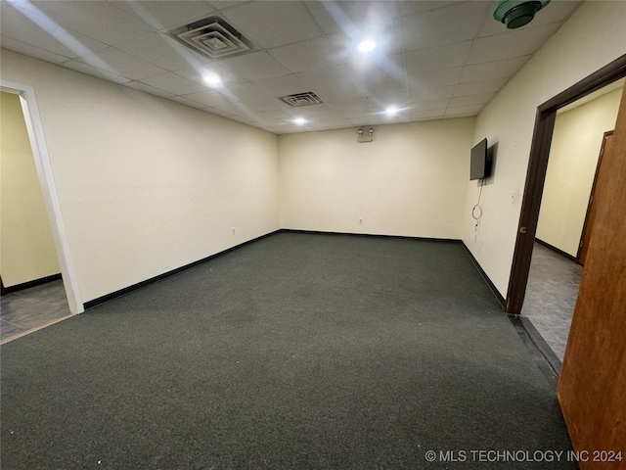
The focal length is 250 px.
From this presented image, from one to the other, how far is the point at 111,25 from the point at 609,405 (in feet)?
12.4

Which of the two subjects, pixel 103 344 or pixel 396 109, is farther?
pixel 396 109

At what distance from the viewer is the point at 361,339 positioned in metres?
2.29

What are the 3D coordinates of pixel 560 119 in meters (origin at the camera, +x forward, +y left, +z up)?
(4.84, -4.85, 2.25)

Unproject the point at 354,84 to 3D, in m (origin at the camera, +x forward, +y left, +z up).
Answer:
(3.16, -0.53, 1.92)

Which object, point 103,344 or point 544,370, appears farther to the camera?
point 103,344

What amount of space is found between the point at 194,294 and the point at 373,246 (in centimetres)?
365

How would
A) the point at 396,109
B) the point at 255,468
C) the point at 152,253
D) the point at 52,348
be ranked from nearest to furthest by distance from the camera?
the point at 255,468 < the point at 52,348 < the point at 152,253 < the point at 396,109

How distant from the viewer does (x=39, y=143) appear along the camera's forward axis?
2.43 m

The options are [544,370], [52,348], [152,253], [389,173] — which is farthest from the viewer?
[389,173]

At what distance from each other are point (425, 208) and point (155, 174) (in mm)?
5255

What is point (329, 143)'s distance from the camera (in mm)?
6086

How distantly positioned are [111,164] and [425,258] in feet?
16.3

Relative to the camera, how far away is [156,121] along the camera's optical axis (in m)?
3.49

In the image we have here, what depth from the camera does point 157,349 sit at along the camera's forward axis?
2.20 metres

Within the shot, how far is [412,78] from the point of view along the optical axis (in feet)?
9.82

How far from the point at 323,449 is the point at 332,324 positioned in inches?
47.6

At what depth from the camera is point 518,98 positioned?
2.77 m

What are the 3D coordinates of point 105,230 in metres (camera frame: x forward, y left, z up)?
(2.99, 2.51, 0.05)

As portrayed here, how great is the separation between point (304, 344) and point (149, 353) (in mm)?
1343

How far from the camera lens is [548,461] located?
1281 mm

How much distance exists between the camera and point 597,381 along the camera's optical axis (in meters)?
1.21

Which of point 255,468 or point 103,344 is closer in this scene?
point 255,468
